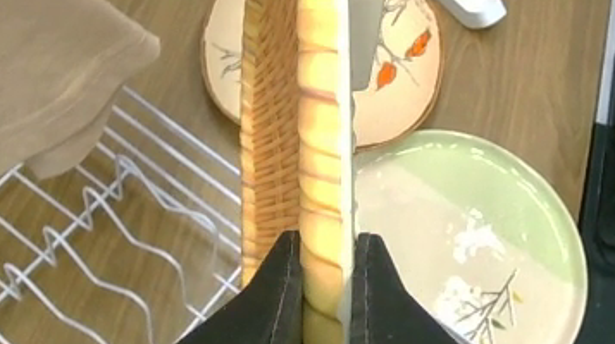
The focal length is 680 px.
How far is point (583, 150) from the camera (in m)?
0.562
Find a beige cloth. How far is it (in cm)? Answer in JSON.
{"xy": [11, 59], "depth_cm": 27.9}
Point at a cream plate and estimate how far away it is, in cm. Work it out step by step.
Pixel: (483, 239)
Opposite edges: (389, 148), (575, 335)
Apparent size = √((575 − 389)² + (335 − 148)²) = 264 px
Physical size ≈ 19.4 cm
Distance from the camera = focal length × physical size / apparent size = 680 × 19.4 / 264 = 50.0 cm
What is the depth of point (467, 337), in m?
0.476
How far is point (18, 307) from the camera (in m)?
0.446
